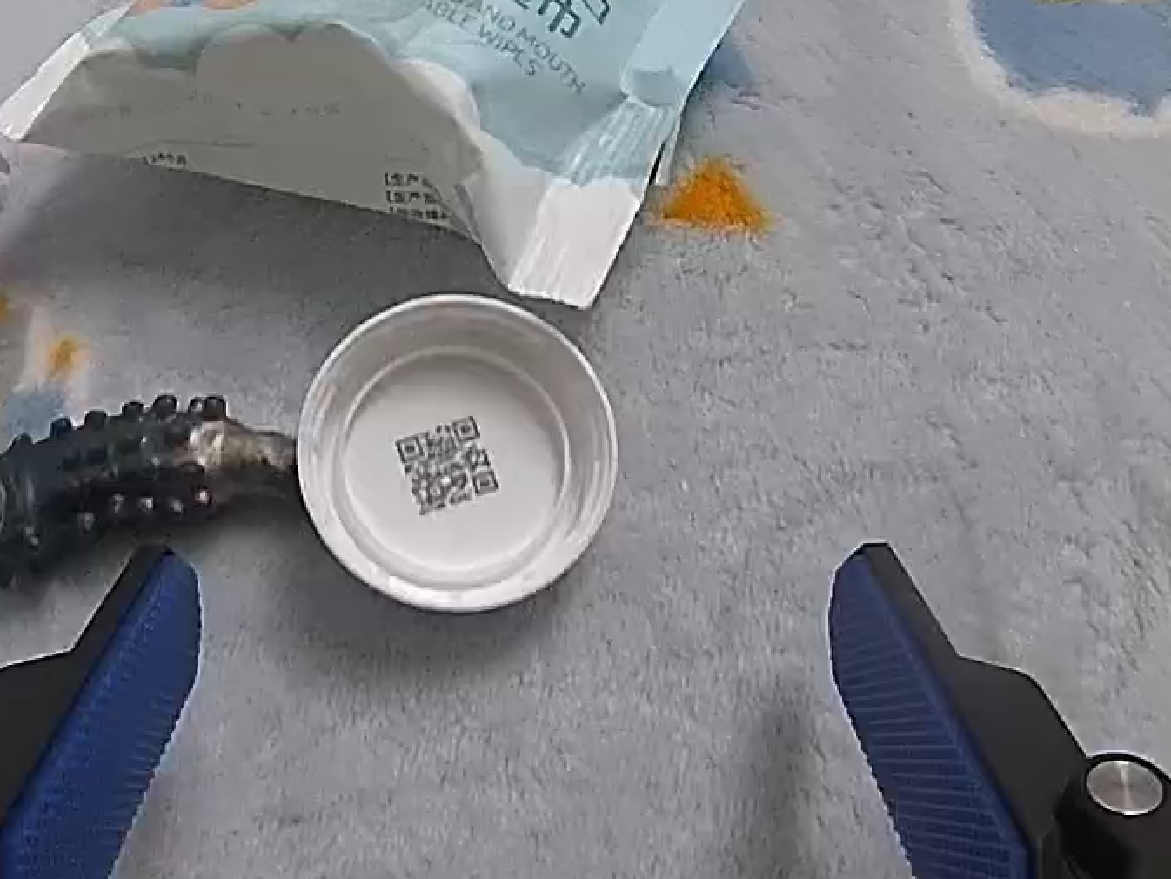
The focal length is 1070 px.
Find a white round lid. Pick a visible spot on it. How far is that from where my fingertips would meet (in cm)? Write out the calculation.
Where the fingertips would meet: pixel (522, 612), depth ≈ 12.9 cm
White round lid: pixel (455, 436), depth ≈ 14.1 cm
Forward = object depth − fingertip depth = 14.1 − 12.9 = 1.2 cm
Right of the fingertips ≈ -0.9 cm
Down from the fingertips ≈ -2.1 cm
Distance = √(forward² + right² + down²) = √(1.2² + (-0.9)² + (-2.1)²) = 2.6 cm
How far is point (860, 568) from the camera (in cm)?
10.9
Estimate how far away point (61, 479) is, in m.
0.143
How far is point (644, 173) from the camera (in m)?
0.152
